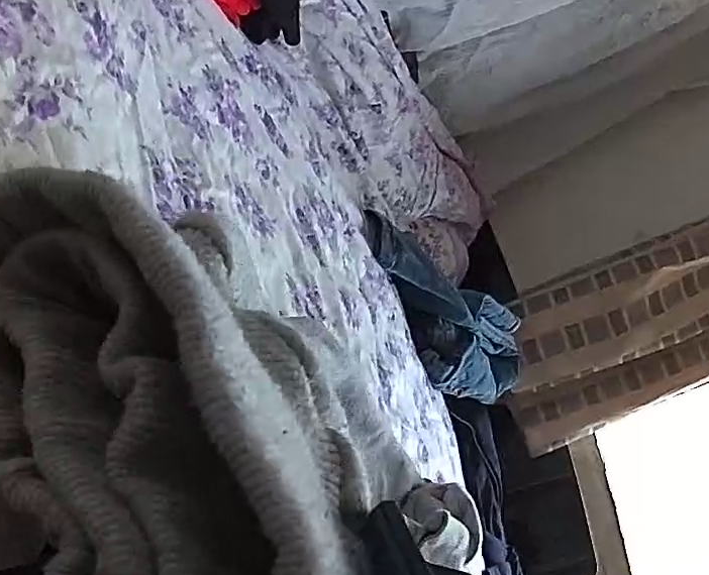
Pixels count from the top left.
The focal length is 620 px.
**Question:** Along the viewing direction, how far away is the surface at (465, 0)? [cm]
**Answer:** approx. 87.1 cm

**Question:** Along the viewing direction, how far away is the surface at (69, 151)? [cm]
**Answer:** approx. 20.1 cm

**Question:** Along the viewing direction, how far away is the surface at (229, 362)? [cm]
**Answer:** approx. 9.9 cm

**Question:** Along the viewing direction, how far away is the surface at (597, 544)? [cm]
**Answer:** approx. 118.5 cm

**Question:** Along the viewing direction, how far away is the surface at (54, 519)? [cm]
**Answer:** approx. 9.1 cm

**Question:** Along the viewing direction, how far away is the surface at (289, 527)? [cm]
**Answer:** approx. 9.0 cm

